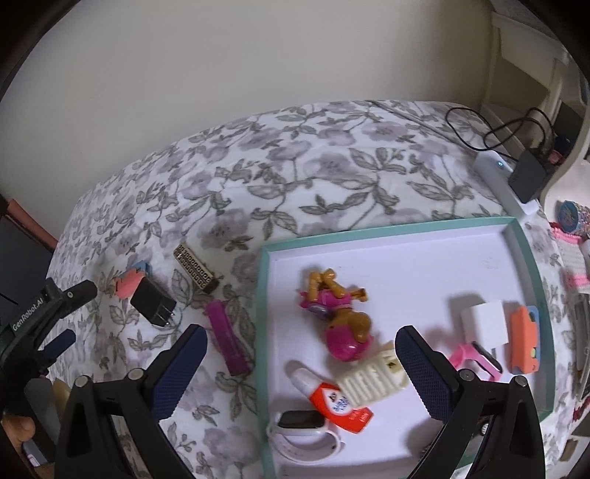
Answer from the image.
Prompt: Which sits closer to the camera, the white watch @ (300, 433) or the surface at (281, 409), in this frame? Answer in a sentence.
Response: Comparing the white watch @ (300, 433) with the surface at (281, 409), the nearer to the camera is the white watch @ (300, 433).

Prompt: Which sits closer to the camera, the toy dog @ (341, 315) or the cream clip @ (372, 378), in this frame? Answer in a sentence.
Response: Comparing the toy dog @ (341, 315) with the cream clip @ (372, 378), the nearer to the camera is the cream clip.

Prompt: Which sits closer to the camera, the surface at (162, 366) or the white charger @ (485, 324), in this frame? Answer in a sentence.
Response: Comparing the surface at (162, 366) with the white charger @ (485, 324), the nearer to the camera is the surface at (162, 366).

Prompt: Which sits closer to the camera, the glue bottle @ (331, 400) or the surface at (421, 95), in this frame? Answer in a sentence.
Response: Comparing the glue bottle @ (331, 400) with the surface at (421, 95), the nearer to the camera is the glue bottle @ (331, 400).

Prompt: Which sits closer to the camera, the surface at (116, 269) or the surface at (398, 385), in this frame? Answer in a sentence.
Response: Comparing the surface at (116, 269) with the surface at (398, 385), the nearer to the camera is the surface at (398, 385).

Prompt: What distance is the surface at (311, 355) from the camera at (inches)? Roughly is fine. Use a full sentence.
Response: The distance from the camera to the surface at (311, 355) comes out to 8 inches.

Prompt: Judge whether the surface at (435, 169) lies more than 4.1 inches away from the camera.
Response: yes

